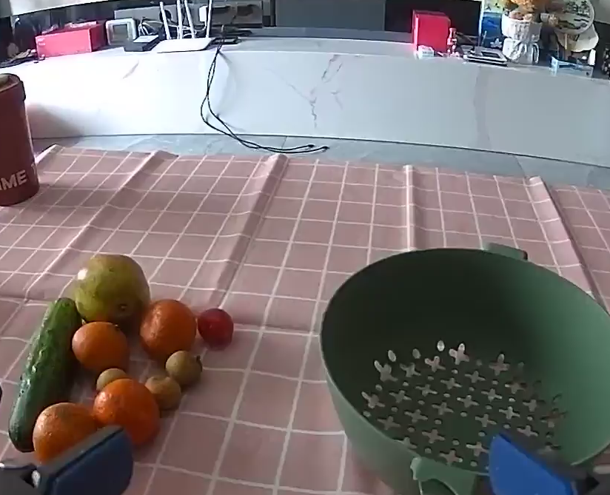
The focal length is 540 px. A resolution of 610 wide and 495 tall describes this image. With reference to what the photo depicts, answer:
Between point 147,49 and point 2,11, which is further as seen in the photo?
point 2,11

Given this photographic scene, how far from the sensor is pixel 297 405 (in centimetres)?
36.4

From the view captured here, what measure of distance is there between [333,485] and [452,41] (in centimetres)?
172.1

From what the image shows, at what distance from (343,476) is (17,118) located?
1.809 feet

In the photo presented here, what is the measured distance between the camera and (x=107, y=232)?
56.2 cm

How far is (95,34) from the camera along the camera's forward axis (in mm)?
1914

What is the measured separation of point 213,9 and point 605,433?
197.1 centimetres

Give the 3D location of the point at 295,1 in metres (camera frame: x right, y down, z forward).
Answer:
(-0.036, -0.901, 1.886)

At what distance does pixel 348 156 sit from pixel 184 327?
1.405 m

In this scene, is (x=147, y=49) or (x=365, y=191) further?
(x=147, y=49)

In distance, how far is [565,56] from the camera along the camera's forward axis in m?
1.701

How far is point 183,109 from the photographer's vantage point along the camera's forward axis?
1.859 meters

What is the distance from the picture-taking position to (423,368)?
1.276ft

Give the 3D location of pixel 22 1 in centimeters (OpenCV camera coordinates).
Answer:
(-116.4, -105.1, 193.4)

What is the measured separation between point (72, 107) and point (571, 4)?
1818mm

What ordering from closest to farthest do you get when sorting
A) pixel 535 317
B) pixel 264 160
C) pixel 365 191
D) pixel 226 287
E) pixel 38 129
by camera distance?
pixel 535 317 < pixel 226 287 < pixel 365 191 < pixel 264 160 < pixel 38 129

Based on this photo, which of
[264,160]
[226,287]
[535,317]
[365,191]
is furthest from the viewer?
[264,160]

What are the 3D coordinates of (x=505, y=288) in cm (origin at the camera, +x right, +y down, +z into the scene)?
(14.2, 2.8, 37.6)

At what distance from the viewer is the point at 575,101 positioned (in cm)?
165.9

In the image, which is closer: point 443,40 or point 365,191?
point 365,191

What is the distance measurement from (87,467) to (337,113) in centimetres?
178.1

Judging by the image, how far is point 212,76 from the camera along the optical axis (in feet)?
5.863

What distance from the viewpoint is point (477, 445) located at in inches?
13.00
